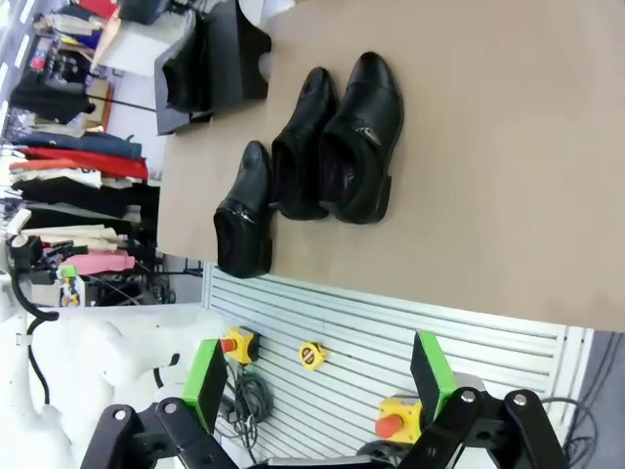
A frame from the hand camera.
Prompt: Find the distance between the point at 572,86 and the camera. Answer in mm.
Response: Approximately 326 millimetres.

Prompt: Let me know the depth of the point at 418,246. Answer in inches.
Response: Approximately 18.8 inches.

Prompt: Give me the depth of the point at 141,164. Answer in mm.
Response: Approximately 1775 millimetres.

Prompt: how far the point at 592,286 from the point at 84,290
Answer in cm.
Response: Approximately 393.5 centimetres.

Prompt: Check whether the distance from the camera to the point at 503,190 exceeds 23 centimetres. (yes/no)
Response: Yes.

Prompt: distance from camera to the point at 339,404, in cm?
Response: Approximately 72.7 centimetres.

